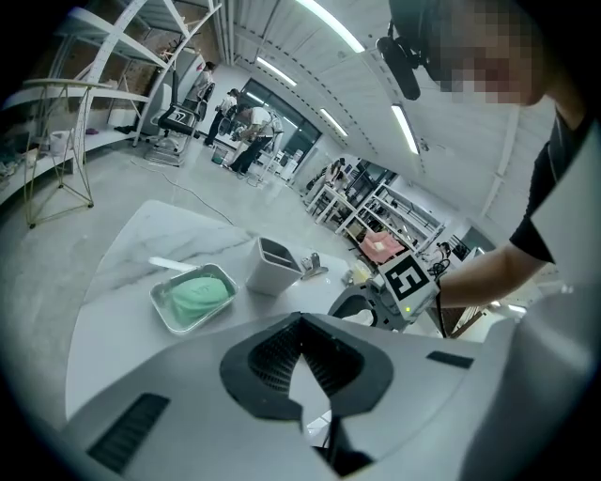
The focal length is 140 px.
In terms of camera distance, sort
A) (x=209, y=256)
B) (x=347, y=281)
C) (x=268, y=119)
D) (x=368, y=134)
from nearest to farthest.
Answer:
(x=209, y=256)
(x=347, y=281)
(x=268, y=119)
(x=368, y=134)

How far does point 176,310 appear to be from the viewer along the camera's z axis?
14.6cm

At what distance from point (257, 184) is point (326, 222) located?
81.05 inches

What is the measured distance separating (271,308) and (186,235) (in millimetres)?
244

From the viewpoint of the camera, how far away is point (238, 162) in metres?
2.142

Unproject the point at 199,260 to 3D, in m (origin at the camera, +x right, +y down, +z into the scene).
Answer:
(-0.194, 0.033, 0.245)

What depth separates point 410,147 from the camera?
2080 mm

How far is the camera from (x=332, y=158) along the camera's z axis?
4468mm

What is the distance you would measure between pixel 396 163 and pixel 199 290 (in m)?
5.346

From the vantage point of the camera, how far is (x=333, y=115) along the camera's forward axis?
3.366 m

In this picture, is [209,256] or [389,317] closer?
[389,317]

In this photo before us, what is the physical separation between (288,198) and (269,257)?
304.9 centimetres

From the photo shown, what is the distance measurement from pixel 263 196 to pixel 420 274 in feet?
7.559

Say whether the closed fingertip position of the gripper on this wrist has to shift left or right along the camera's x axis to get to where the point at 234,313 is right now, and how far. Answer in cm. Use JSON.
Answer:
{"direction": "left", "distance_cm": 11.8}

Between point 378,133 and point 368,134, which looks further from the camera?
point 368,134

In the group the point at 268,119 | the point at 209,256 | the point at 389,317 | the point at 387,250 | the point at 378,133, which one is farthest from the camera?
the point at 378,133

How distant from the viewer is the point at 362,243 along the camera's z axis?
2725 millimetres

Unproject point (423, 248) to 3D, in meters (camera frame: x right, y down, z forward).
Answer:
(2.873, 0.110, 2.649)

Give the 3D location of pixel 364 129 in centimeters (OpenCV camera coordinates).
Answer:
(188.6, -326.2, 315.9)

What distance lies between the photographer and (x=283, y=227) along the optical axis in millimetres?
1734

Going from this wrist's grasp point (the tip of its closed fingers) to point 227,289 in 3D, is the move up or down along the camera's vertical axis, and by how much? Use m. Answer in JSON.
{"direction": "down", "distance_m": 0.029}

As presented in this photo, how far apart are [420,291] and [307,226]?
89.61 inches

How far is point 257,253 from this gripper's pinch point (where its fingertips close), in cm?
18.1

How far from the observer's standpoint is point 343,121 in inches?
135.69

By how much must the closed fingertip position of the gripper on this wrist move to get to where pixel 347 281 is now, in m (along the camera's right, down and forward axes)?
(0.194, 0.101, 0.440)

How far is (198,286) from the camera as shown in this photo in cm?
18.1

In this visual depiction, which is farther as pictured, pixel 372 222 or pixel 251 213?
pixel 372 222
